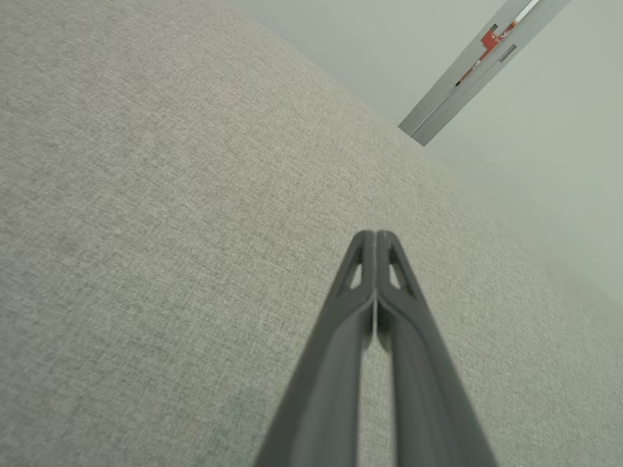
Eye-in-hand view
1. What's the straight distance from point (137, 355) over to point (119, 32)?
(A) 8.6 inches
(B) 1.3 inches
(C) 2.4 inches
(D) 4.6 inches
A
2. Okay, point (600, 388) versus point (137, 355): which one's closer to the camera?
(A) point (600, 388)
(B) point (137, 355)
B
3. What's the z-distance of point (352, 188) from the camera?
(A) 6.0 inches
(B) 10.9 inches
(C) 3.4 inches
B
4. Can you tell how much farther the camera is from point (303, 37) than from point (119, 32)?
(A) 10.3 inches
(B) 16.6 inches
B
